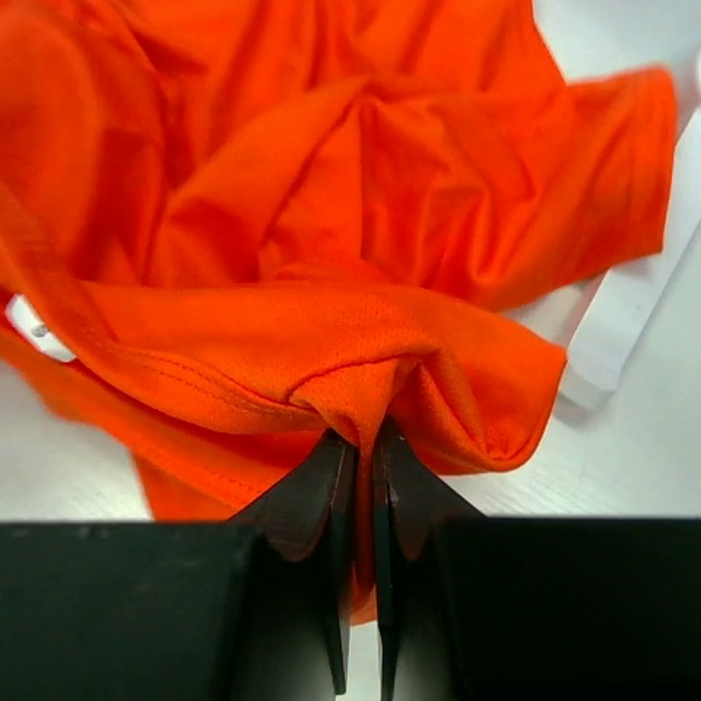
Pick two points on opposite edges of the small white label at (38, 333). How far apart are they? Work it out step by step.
Physical size ≈ 2.3 cm
Opposite edges: (10, 301), (62, 361)
Apparent size = sqrt((62 - 10)^2 + (361 - 301)^2) = 79 px
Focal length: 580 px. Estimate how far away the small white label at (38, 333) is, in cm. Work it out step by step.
Distance from the camera = focal length * physical size / apparent size = 580 * 2.3 / 79 = 16.9 cm
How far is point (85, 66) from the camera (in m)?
0.252
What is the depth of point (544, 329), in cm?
29.2
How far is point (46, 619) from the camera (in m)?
0.030
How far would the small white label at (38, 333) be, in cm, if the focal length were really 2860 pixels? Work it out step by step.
Distance from the camera = focal length * physical size / apparent size = 2860 * 2.3 / 79 = 83.3 cm
